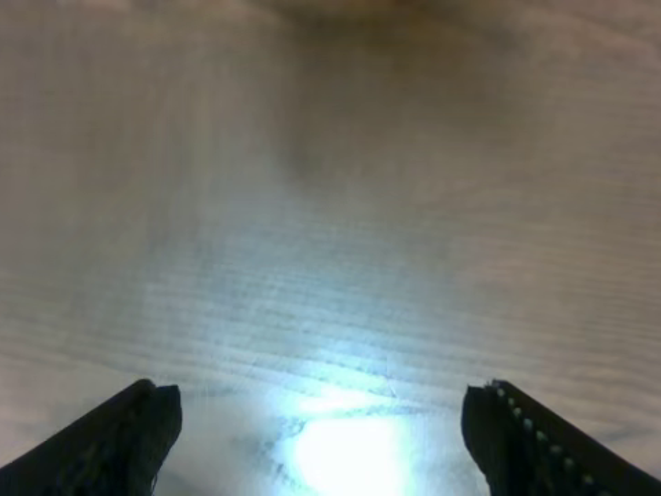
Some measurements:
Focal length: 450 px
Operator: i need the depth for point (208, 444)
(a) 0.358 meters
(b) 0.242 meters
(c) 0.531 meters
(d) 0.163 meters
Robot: b
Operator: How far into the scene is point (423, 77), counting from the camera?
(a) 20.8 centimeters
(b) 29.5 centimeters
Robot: a
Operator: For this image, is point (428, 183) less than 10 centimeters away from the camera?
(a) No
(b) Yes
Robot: a
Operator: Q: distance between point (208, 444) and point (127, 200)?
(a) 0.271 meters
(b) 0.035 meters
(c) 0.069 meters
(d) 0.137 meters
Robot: d
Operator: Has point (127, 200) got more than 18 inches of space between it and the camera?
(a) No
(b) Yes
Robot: a
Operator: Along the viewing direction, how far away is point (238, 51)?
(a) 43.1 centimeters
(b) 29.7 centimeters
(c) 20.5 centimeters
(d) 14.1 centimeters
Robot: c
